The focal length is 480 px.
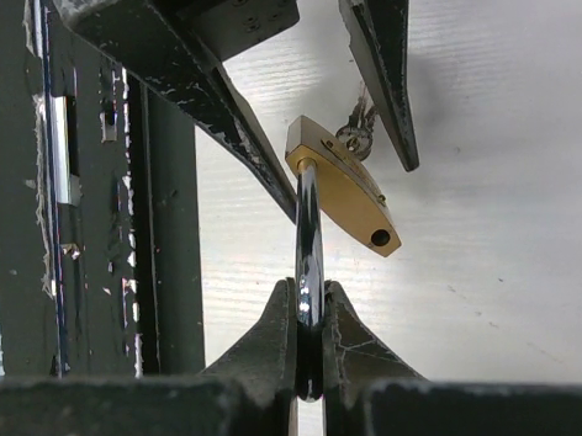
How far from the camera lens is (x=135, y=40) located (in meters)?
0.135

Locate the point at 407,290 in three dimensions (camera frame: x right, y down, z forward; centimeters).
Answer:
(6.3, 3.9, 25.6)

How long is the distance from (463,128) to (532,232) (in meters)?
0.063

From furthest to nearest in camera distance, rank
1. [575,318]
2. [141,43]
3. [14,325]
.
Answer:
1. [14,325]
2. [575,318]
3. [141,43]

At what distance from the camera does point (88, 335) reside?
0.323 metres

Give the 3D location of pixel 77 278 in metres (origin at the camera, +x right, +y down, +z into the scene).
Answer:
(-0.141, 0.041, 0.325)

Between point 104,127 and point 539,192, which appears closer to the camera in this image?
point 539,192

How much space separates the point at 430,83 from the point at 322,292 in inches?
6.68

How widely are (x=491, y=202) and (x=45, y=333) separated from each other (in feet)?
0.976

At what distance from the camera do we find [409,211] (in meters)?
0.254

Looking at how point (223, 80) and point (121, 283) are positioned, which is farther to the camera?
point (121, 283)

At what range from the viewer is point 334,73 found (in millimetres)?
266

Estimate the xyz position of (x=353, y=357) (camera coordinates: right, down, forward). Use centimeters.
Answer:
(1.1, 2.5, 8.5)

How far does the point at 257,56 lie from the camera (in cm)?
28.1

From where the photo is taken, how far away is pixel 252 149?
0.178 metres

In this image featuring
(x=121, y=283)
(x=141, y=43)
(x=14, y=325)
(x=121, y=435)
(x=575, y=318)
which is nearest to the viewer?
(x=121, y=435)

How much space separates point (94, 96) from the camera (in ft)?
1.037

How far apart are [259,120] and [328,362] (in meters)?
0.215

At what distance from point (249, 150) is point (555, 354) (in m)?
0.183

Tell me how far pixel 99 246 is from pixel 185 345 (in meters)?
0.085

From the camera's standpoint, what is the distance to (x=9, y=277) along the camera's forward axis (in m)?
0.341

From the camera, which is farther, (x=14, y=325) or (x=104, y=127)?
(x=14, y=325)

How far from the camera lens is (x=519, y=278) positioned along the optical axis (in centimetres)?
23.6
